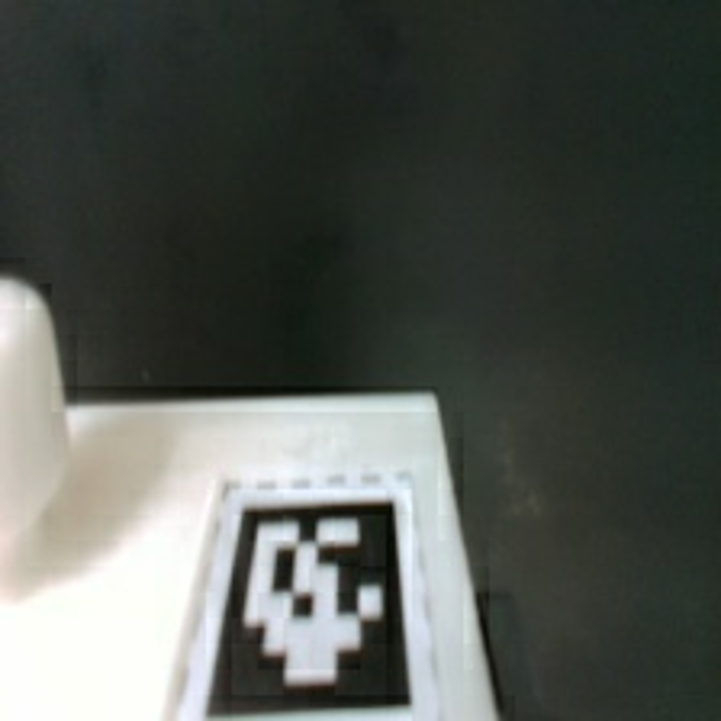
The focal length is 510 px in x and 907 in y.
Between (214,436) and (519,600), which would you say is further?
(519,600)

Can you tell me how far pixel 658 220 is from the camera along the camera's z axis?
0.131m

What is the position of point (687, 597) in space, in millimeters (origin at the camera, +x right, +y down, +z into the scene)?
(100, 42, 158)

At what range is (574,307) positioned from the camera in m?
0.136

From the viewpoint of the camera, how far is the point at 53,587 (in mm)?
73

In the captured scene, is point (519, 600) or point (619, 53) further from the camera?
point (519, 600)

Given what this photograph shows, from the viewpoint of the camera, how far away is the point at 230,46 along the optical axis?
0.387 ft

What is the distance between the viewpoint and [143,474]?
0.288 feet

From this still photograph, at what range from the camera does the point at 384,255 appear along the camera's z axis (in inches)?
5.13

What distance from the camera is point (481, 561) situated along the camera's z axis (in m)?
0.152

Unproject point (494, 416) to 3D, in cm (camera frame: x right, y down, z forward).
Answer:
(3.6, 1.0, 14.2)

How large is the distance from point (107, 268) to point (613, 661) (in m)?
0.162

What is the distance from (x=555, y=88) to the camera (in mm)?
123

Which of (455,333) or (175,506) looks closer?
(175,506)

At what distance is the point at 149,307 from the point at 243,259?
1.00 inches

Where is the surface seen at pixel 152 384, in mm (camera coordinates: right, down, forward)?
(-57, 4, 136)

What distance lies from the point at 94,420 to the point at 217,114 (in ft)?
0.160

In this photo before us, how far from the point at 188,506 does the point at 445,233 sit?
2.95 inches

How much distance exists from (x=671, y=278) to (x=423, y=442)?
8.4cm

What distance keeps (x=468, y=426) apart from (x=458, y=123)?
47 millimetres

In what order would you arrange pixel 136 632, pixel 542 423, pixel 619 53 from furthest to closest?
pixel 542 423 → pixel 619 53 → pixel 136 632

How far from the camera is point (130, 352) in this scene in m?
0.133

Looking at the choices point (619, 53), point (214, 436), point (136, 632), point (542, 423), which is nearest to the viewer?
point (136, 632)
